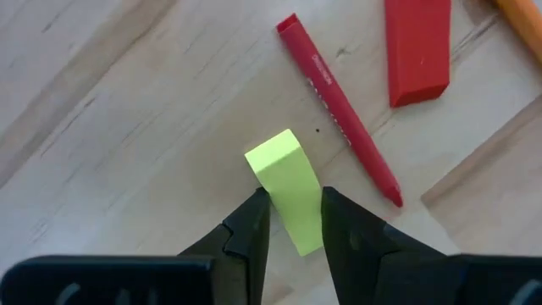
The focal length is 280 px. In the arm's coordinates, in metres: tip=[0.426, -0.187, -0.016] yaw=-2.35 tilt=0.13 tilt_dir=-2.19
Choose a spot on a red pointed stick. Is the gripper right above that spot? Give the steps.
Red pointed stick: at (340, 110)
Spot straight below the gripper: (298, 202)
Error right in the picture ~ 0.011 m
Error up in the picture ~ 0.039 m
Picture right, in the arm's axes = (cos(yaw), sin(yaw)) = (cos(-2.35), sin(-2.35)) = (-0.703, -0.711)
Picture up, in the arm's axes = (-sin(yaw), cos(yaw)) = (0.711, -0.703)
Move = error right * picture right + error up * picture up = 0.011 * (-0.703, -0.711) + 0.039 * (0.711, -0.703) = (0.020, -0.035) m
Goal = tip + move = (0.426, -0.187) + (0.020, -0.035) = (0.446, -0.222) m
Distance to move = sqrt(0.020**2 + (-0.035)**2) = 0.040 m
Lined up (within 0.02 m)? 0.040 >= 0.02, so no
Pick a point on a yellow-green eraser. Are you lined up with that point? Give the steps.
Yellow-green eraser: at (286, 183)
Spot straight below the gripper: (298, 202)
Error right in the picture ~ -0.008 m
Error up in the picture ~ 0.016 m
Picture right, in the arm's axes = (cos(yaw), sin(yaw)) = (cos(-2.35), sin(-2.35)) = (-0.703, -0.711)
Picture up, in the arm's axes = (-sin(yaw), cos(yaw)) = (0.711, -0.703)
Move = error right * picture right + error up * picture up = -0.008 * (-0.703, -0.711) + 0.016 * (0.711, -0.703) = (0.017, -0.006) m
Goal = tip + move = (0.426, -0.187) + (0.017, -0.006) = (0.443, -0.193) m
Distance to move = sqrt(0.017**2 + (-0.006)**2) = 0.018 m
Lined up (within 0.02 m)? 0.018 < 0.02, so yes
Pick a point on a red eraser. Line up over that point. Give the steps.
Red eraser: at (417, 51)
Spot straight below the gripper: (298, 202)
Error right in the picture ~ 0.034 m
Error up in the picture ~ 0.056 m
Picture right, in the arm's axes = (cos(yaw), sin(yaw)) = (cos(-2.35), sin(-2.35)) = (-0.703, -0.711)
Picture up, in the arm's axes = (-sin(yaw), cos(yaw)) = (0.711, -0.703)
Move = error right * picture right + error up * picture up = 0.034 * (-0.703, -0.711) + 0.056 * (0.711, -0.703) = (0.016, -0.064) m
Goal = tip + move = (0.426, -0.187) + (0.016, -0.064) = (0.442, -0.251) m
Distance to move = sqrt(0.016**2 + (-0.064)**2) = 0.066 m
Lined up already (within 0.02 m)? 0.066 >= 0.02, so no
